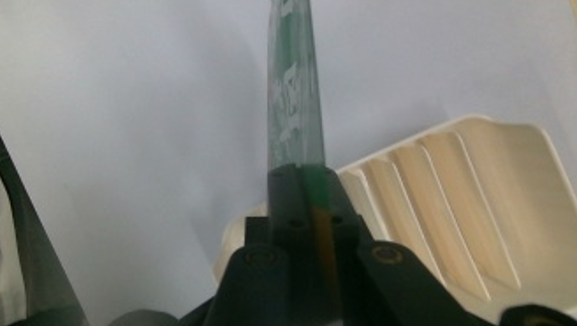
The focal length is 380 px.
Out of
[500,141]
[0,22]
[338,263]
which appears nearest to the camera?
[338,263]

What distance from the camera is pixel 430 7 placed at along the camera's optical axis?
0.33 metres

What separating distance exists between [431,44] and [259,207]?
0.661ft

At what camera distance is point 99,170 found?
33.7 centimetres

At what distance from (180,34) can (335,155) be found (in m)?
0.17

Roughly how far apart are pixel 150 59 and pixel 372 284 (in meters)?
0.32

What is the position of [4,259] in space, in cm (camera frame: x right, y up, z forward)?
(-34.4, -11.7, 43.7)

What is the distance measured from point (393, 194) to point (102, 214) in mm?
257

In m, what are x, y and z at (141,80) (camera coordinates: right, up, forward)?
(-0.129, 0.073, 0.330)

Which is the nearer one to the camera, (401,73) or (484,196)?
(484,196)

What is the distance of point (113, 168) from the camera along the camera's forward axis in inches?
13.24

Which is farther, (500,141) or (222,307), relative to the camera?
(500,141)

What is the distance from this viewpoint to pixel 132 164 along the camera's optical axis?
1.103 ft

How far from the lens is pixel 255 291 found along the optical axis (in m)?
0.06

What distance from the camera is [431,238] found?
1.067 ft

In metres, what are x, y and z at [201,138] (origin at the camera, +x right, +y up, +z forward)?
(-0.077, 0.022, 0.335)

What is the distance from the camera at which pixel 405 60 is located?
0.33 meters

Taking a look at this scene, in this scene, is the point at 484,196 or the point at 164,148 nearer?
the point at 484,196

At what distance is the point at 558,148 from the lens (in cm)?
34.2

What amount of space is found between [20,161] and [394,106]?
0.34m

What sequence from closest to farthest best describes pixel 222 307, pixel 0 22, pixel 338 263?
pixel 222 307 → pixel 338 263 → pixel 0 22

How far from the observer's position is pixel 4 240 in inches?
17.21

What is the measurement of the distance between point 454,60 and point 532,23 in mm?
69
